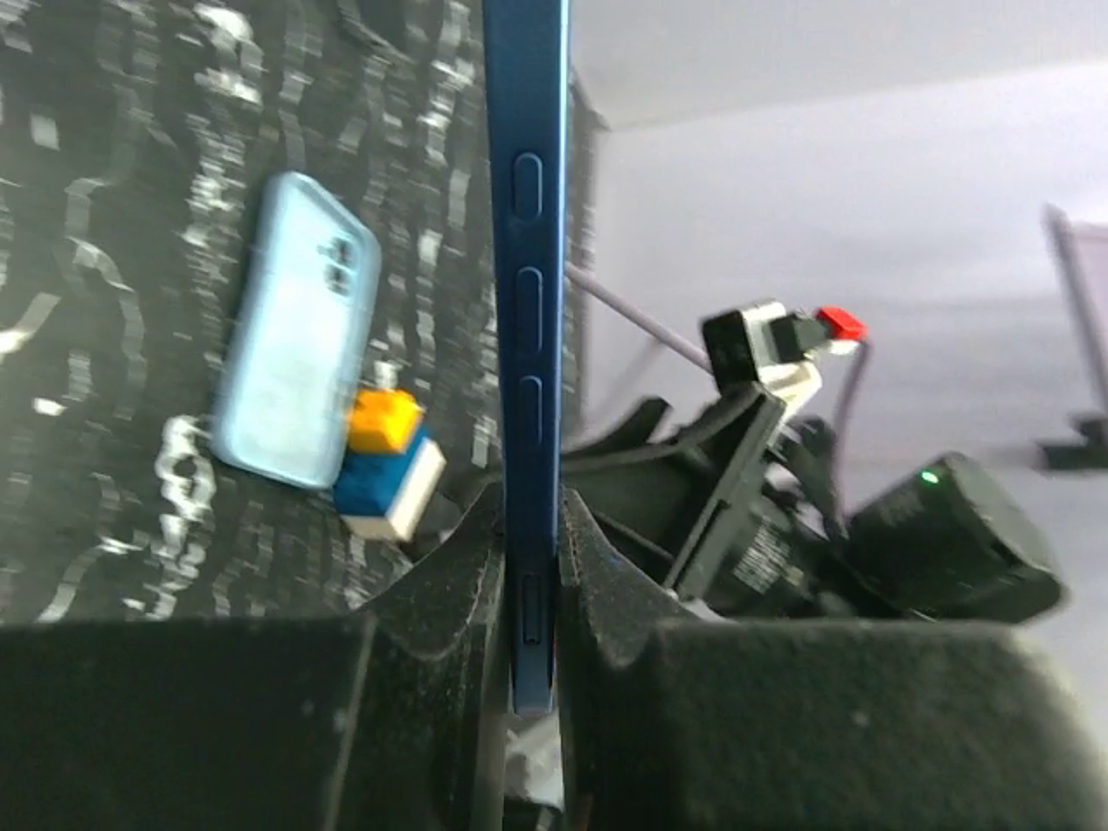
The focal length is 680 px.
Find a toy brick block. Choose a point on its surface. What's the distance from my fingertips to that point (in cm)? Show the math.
Where the fingertips would meet: pixel (532, 504), depth ≈ 14.9 cm
Toy brick block: pixel (386, 416), depth ≈ 38.2 cm
Forward = object depth - fingertip depth = 38.2 - 14.9 = 23.3 cm
Right of the fingertips ≈ -8.5 cm
Down from the fingertips ≈ -2.1 cm
Distance = sqrt(forward^2 + right^2 + down^2) = sqrt(23.3^2 + (-8.5)^2 + (-2.1)^2) = 24.9 cm
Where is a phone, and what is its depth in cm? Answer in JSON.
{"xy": [302, 333], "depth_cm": 35.4}
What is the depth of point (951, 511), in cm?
26.0
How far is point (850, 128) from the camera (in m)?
0.81
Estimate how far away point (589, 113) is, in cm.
87.5
